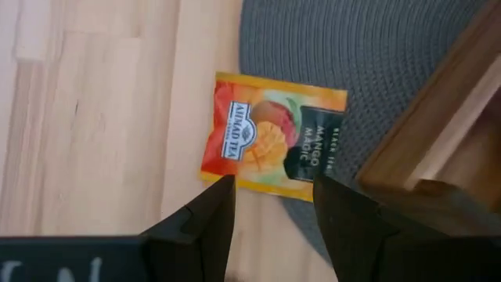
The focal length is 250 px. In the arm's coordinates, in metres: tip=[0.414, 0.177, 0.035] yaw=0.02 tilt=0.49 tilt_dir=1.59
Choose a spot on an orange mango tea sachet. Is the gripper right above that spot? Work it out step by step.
Orange mango tea sachet: pixel (270, 138)
Spot straight below the gripper: (270, 185)
Gap right in the picture ≈ 0.000 m
Gap up in the picture ≈ 0.026 m
Picture right, in the arm's axes = (cos(yaw), sin(yaw)) = (cos(0.02), sin(0.02)) = (1.000, 0.020)
Picture up, in the arm's axes = (-sin(yaw), cos(yaw)) = (-0.020, 1.000)
Move = gap right × picture right + gap up × picture up = 0.000 × (1.000, 0.020) + 0.026 × (-0.020, 1.000) = (-0.001, 0.026) m
New position = tip + move = (0.414, 0.177) + (-0.001, 0.026) = (0.413, 0.203) m
Distance to move = √((-0.001)² + 0.026²) = 0.026 m
Lined up (within 0.02 m)? 0.026 ≥ 0.02, so no
